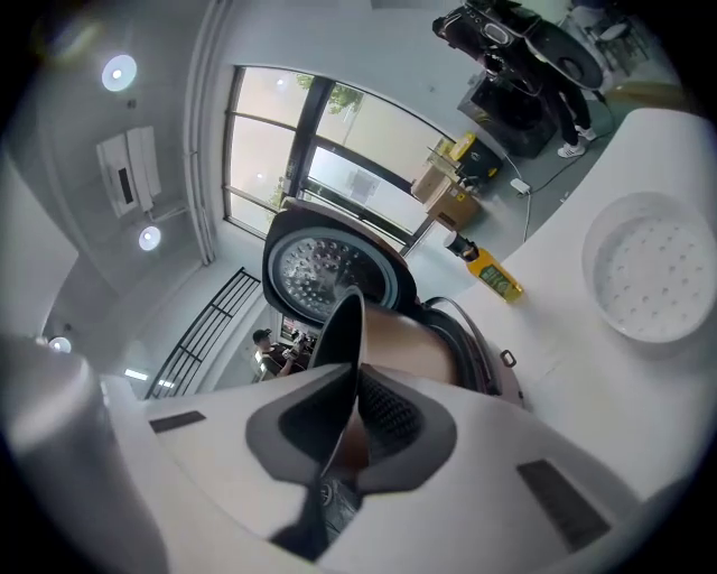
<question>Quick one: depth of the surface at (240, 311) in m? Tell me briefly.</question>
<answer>The surface at (240, 311) sits about 3.45 m away.</answer>
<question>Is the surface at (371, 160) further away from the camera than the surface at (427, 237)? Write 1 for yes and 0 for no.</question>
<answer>0</answer>
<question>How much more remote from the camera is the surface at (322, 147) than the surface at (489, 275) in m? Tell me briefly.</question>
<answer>That's about 1.98 m.</answer>
